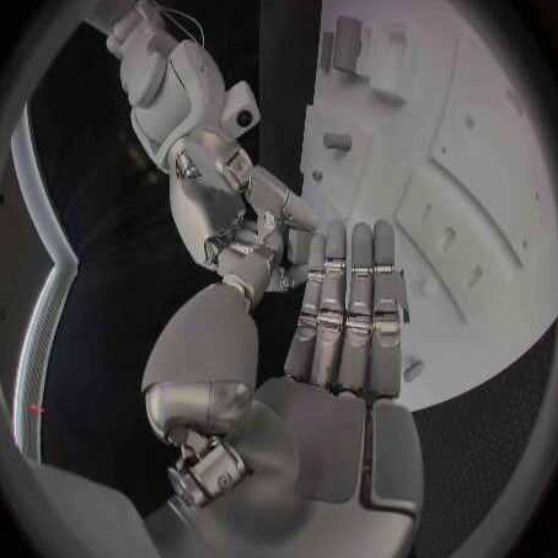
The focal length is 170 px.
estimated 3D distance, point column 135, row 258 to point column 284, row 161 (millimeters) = 1374
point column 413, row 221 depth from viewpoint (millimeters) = 132
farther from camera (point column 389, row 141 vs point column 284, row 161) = point column 284, row 161
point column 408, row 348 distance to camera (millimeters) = 168
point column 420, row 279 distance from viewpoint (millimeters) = 141
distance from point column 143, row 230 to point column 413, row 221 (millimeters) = 1805
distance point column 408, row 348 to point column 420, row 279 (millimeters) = 75
